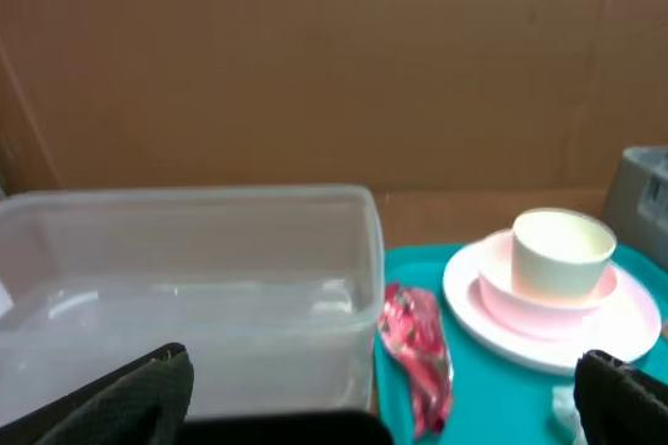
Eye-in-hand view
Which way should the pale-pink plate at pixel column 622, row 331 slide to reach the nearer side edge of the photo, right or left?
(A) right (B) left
(A) right
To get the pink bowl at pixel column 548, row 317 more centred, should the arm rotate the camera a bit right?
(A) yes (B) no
(A) yes
